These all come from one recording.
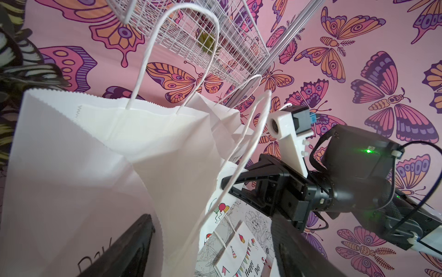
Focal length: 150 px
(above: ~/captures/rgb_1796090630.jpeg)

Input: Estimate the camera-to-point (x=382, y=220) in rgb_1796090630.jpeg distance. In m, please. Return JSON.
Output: {"estimate_m": 0.206}
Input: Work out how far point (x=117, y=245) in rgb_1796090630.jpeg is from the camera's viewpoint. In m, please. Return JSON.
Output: {"estimate_m": 0.065}
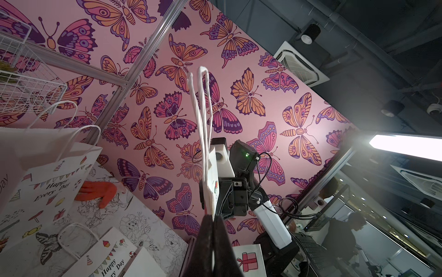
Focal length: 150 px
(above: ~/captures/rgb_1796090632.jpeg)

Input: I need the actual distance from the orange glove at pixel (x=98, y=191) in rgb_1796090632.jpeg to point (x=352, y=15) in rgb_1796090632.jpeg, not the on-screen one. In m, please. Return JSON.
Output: {"estimate_m": 2.646}
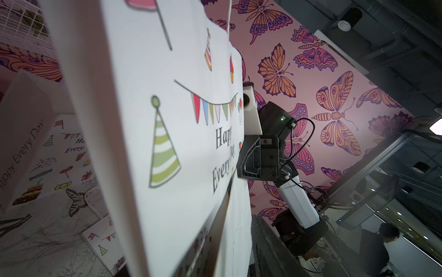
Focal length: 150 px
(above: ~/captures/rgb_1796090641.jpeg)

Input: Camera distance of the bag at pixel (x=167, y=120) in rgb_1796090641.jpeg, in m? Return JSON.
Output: {"estimate_m": 0.051}
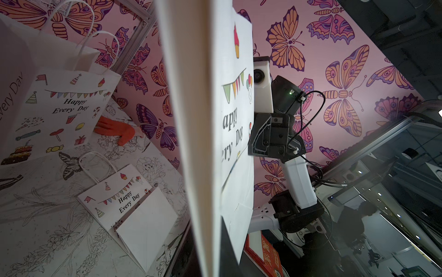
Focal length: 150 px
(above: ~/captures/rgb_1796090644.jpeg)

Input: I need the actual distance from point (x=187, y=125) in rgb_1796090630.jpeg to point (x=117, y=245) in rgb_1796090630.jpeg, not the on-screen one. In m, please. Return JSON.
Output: {"estimate_m": 0.199}
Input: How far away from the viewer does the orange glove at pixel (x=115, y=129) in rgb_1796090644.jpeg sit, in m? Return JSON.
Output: {"estimate_m": 0.656}
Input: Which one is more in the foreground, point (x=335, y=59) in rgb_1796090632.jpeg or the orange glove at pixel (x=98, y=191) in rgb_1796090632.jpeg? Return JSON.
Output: {"estimate": "orange glove at pixel (x=98, y=191) in rgb_1796090632.jpeg"}
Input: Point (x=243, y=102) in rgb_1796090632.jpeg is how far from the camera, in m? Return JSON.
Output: {"estimate_m": 0.734}
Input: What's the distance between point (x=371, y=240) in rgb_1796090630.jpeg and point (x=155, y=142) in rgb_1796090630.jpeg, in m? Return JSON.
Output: {"estimate_m": 0.806}
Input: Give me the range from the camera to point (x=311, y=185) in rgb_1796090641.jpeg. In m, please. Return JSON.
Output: {"estimate_m": 0.686}
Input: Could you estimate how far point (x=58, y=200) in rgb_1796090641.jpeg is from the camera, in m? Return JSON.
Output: {"estimate_m": 0.442}
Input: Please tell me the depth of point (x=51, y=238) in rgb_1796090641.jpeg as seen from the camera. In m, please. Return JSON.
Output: {"estimate_m": 0.377}
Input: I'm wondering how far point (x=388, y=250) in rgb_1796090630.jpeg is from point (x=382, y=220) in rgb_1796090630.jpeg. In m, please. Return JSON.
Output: {"estimate_m": 0.570}
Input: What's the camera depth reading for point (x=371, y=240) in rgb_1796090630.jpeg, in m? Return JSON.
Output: {"estimate_m": 0.556}
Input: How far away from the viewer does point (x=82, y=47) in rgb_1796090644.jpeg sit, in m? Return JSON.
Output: {"estimate_m": 0.404}
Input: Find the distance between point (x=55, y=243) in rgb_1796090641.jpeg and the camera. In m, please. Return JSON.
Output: {"estimate_m": 0.374}
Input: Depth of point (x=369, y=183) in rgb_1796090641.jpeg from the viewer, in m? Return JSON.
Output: {"estimate_m": 0.607}
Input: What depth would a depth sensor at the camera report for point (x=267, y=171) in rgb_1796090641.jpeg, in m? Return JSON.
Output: {"estimate_m": 0.229}
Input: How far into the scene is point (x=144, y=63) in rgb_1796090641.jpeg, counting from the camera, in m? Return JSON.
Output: {"estimate_m": 0.043}
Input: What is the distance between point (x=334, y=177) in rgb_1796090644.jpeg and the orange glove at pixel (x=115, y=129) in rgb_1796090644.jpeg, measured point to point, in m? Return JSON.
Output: {"estimate_m": 0.946}
